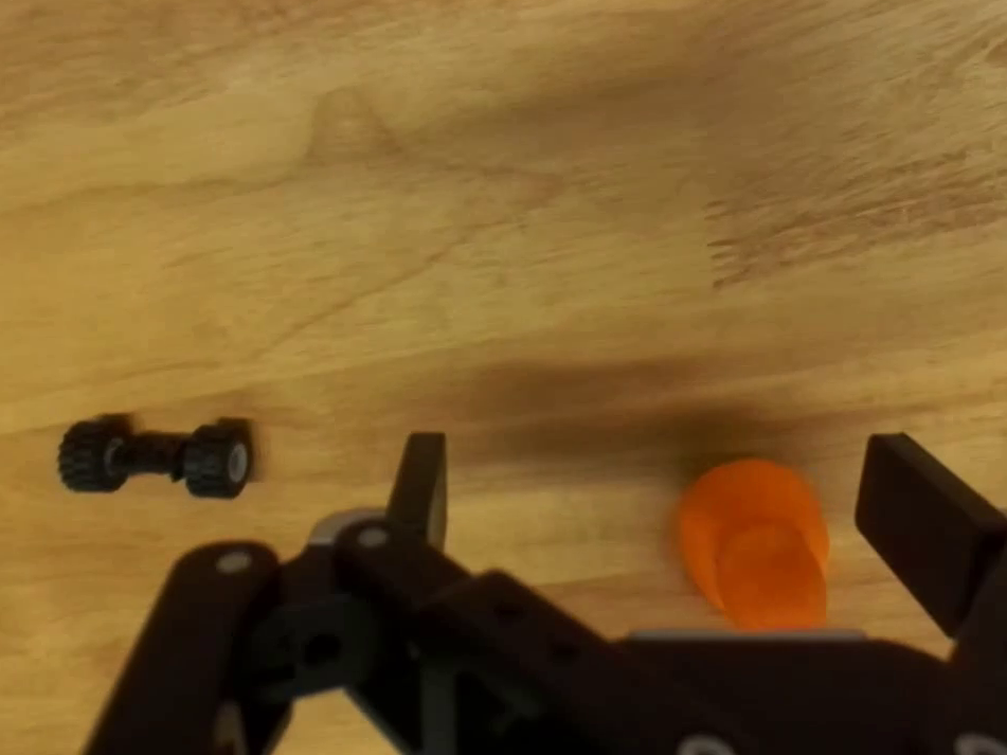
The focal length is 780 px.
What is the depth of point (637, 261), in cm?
19.8
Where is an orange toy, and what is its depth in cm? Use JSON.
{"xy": [751, 520], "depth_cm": 18.2}
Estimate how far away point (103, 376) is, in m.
0.229
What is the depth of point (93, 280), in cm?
22.0
